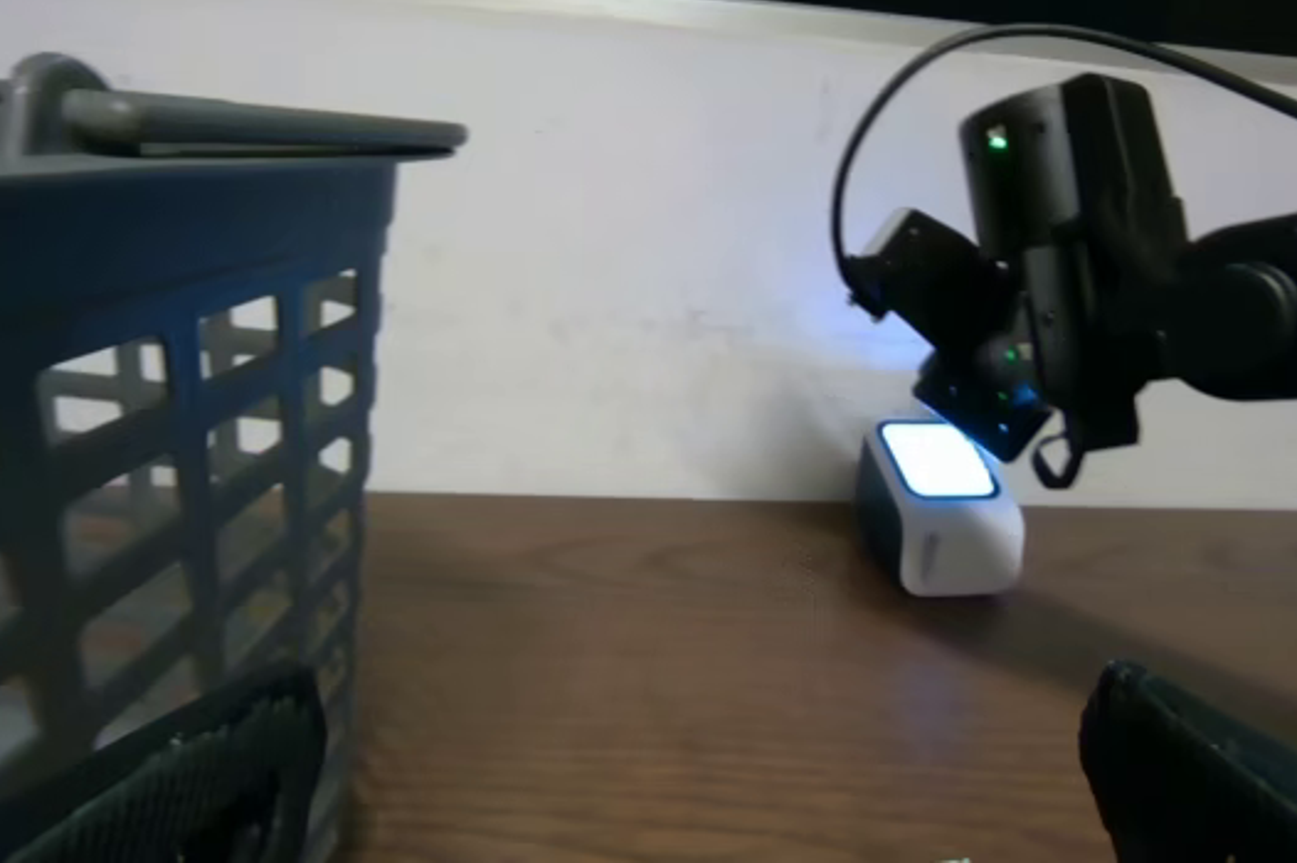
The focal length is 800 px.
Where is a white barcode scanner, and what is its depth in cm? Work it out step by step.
Location: (935, 506)
Edges: (856, 507), (1019, 507)
Size in pixels = 1019 - 856 = 163 px
Real size ≈ 11.3 cm
Depth = focal length · real size / size in pixels = 800 · 11.3 / 163 = 55.5 cm
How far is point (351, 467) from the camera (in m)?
0.23
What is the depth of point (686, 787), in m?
0.37
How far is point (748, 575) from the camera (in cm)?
54.8
